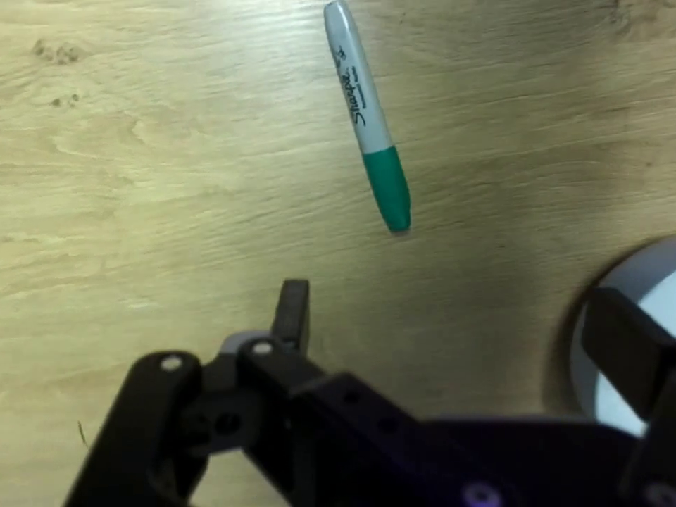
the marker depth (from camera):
30.6 centimetres
